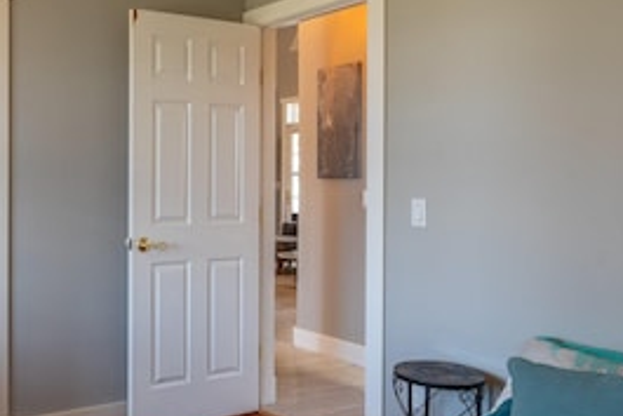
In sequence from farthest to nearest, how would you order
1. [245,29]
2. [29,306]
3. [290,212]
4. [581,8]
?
[290,212]
[245,29]
[29,306]
[581,8]

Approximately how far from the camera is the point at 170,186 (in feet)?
10.8

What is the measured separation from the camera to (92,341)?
3.21 meters

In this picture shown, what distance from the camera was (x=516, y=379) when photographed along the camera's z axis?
188 cm

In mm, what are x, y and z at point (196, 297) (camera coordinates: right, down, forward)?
(-601, 458, 3427)

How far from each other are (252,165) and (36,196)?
1185 mm

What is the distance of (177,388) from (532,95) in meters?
2.09

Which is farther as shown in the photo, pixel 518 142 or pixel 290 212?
pixel 290 212

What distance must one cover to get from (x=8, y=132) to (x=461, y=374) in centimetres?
211

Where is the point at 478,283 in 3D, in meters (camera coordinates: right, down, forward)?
(0.58, 0.28, 2.76)

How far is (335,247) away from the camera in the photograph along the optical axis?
4.98m

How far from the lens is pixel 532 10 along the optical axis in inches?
102

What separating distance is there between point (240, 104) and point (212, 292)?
1.00m

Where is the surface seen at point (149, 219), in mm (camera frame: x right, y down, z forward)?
(-800, 59, 3223)

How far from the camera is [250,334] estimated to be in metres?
3.68

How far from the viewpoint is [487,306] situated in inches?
108

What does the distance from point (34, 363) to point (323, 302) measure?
2461mm

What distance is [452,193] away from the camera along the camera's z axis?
111 inches

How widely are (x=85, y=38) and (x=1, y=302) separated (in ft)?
4.34

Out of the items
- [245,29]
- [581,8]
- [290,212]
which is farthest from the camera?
[290,212]

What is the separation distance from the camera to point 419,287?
2.94m

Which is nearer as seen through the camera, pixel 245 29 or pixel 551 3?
pixel 551 3

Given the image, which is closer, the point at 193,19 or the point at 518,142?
the point at 518,142
